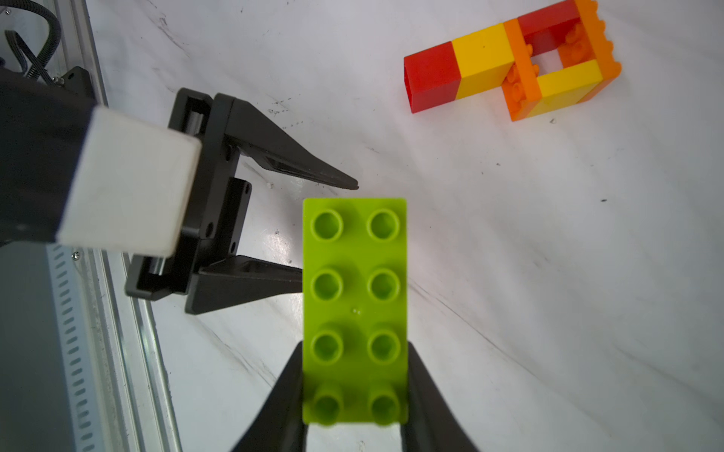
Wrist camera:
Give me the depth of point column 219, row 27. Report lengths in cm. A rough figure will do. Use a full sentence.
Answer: The range from the camera to point column 219, row 27 is 30 cm.
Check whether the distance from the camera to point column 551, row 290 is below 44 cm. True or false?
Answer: true
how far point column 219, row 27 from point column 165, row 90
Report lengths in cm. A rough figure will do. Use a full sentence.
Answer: The distance of point column 219, row 27 from point column 165, row 90 is about 10 cm.
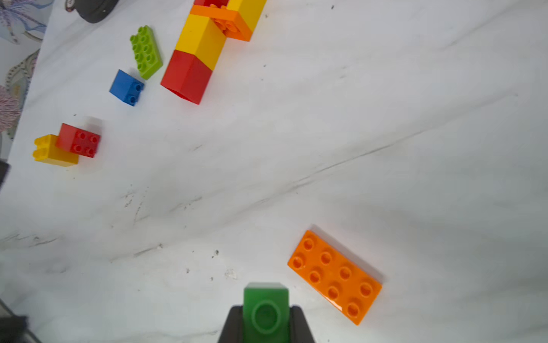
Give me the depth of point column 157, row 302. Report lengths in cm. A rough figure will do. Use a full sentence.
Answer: The range from the camera to point column 157, row 302 is 26 cm.
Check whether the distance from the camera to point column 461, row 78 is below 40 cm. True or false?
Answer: true
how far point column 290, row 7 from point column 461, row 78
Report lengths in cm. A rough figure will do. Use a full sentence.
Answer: The distance of point column 290, row 7 from point column 461, row 78 is about 16 cm.
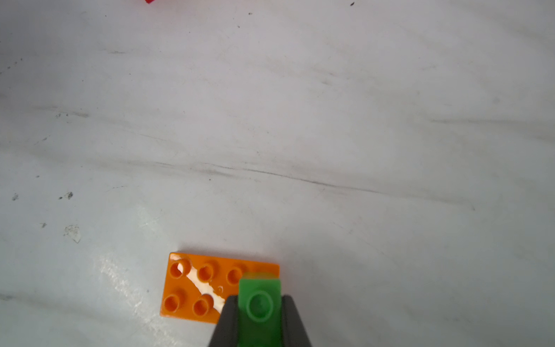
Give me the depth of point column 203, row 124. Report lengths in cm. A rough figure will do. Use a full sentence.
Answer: The range from the camera to point column 203, row 124 is 16 cm.
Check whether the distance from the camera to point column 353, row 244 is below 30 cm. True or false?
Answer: true
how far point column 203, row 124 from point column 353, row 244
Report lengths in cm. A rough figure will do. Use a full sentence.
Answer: The distance of point column 203, row 124 from point column 353, row 244 is about 12 cm.
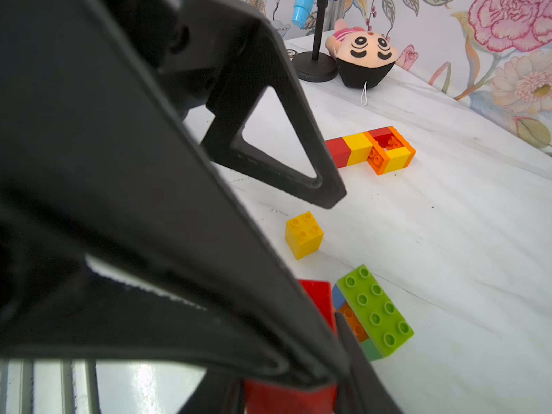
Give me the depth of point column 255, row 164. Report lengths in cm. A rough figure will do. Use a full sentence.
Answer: The range from the camera to point column 255, row 164 is 12 cm.
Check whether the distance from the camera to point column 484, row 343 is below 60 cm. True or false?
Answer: true
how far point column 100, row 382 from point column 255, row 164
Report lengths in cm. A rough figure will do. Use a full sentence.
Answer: The distance of point column 100, row 382 from point column 255, row 164 is about 24 cm.
